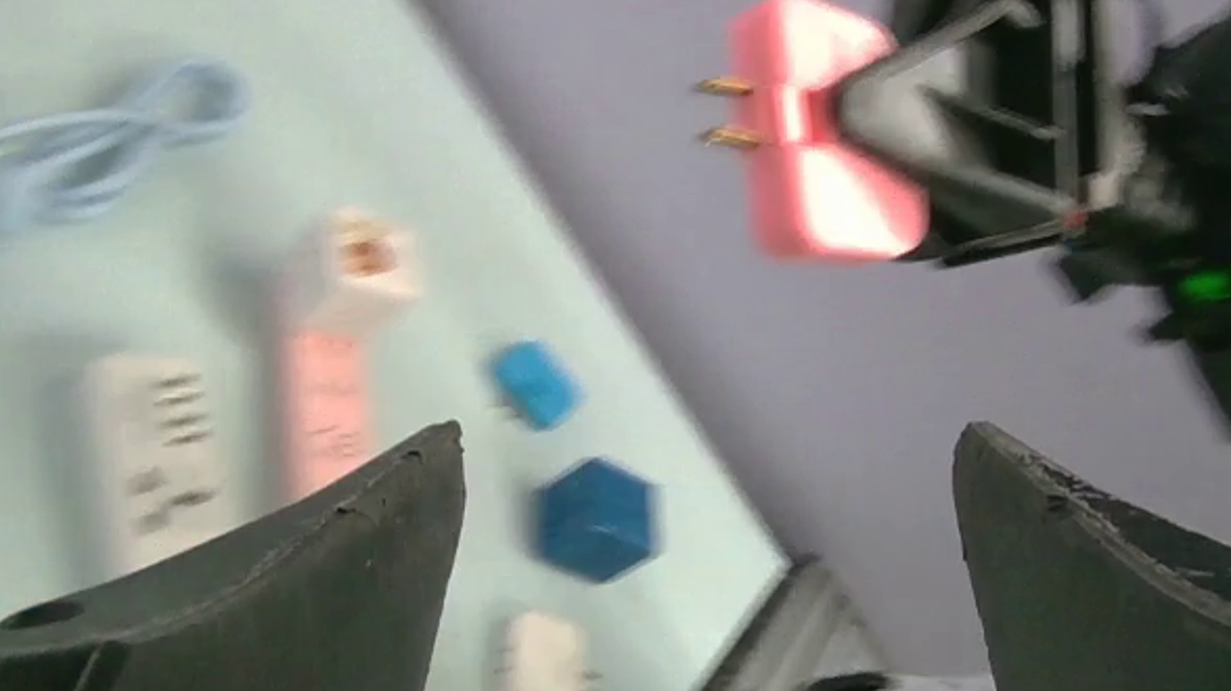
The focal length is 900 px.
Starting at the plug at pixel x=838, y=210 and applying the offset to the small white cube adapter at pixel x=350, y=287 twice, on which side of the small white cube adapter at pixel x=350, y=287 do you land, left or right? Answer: left
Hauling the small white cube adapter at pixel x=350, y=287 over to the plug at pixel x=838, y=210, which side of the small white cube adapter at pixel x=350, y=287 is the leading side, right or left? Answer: right
